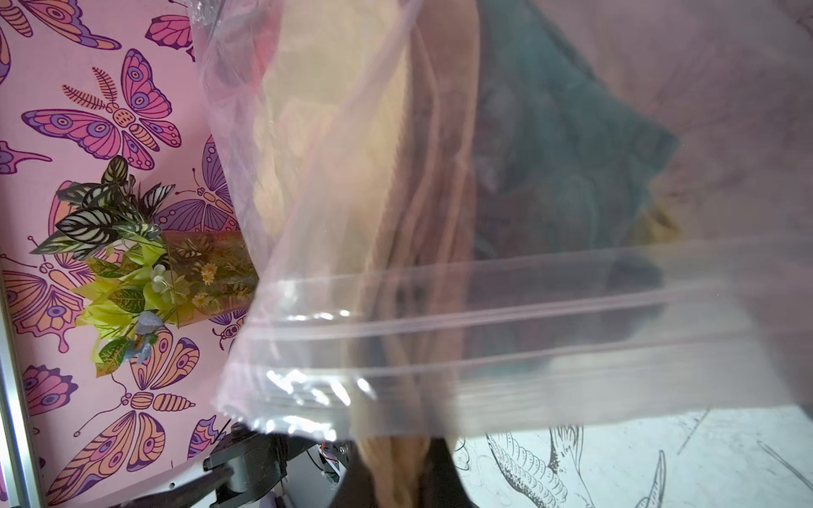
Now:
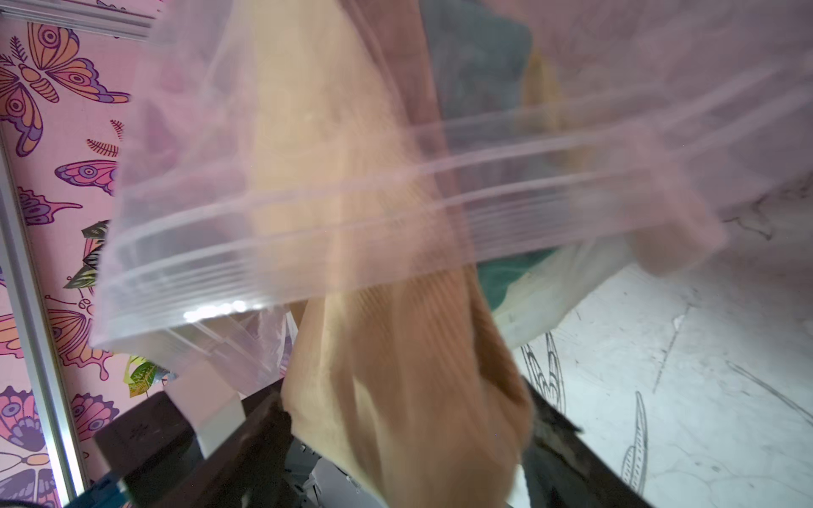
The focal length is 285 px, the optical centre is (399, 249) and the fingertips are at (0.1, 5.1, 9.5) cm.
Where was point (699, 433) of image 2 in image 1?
[718, 498]
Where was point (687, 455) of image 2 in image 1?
out of view
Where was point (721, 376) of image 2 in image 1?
[750, 453]
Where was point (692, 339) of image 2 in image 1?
[727, 415]
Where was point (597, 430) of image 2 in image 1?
[612, 477]
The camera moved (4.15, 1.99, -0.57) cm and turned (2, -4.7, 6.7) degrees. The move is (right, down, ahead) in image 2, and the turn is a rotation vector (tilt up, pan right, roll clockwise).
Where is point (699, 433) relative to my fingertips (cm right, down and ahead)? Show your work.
Match in image 1: (718, 498)
Lens distortion: small
Corrected for the turn = (718, 498) rotated by (-2, 4.7, -6.7) degrees = (821, 499)
Shift in x = 821 - 699 = 122 px
Pixels from centre = 821 - 399 = 422 px
Depth = (focal length × move right - pixels from centre × move ahead) / shift = (285 × 4.15 - 422 × (-0.57)) / 122 = (1182.75 - (-240.54)) / 122 = 1423.29 / 122 = 11.7 cm
Right of the camera ≈ 12.3 cm
Down from the camera ≈ 7.1 cm
Offset = (right, down, depth) - fingertips = (12.3, 7.1, 11.7) - (0.1, 5.1, 9.5) = (12.2, 2.0, 2.2) cm
Between the fingers? no
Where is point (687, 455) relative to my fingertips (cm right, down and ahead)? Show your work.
Match in image 1: out of view, so can't triangulate
Estimated depth ≈ 12.4 cm
Right of the camera ≈ 12.5 cm
Down from the camera ≈ 8.4 cm
Offset = (right, down, depth) - fingertips = (12.5, 8.4, 12.4) - (0.1, 5.1, 9.5) = (12.4, 3.3, 2.9) cm
Between the fingers? no
